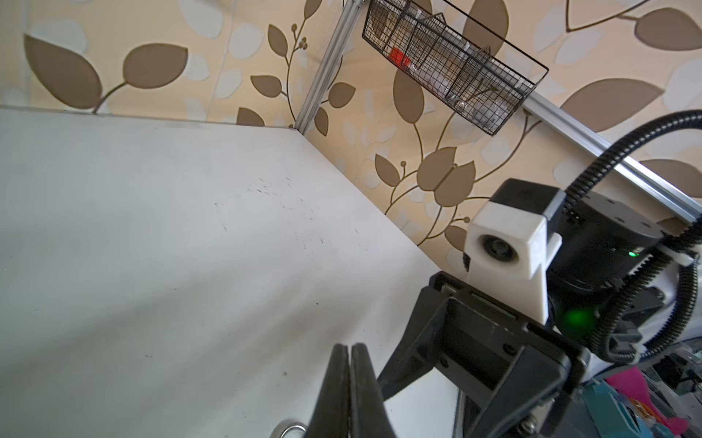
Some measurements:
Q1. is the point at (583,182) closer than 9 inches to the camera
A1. Yes

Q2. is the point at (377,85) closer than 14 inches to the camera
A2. No

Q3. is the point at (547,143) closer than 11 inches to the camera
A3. No

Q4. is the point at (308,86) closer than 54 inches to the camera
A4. Yes

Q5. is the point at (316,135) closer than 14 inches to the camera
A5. No

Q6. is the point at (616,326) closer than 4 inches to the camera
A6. No

